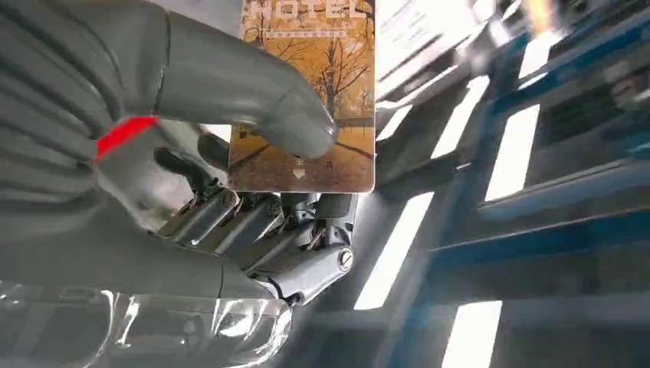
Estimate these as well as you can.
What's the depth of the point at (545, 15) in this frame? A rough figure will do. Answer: 66 inches
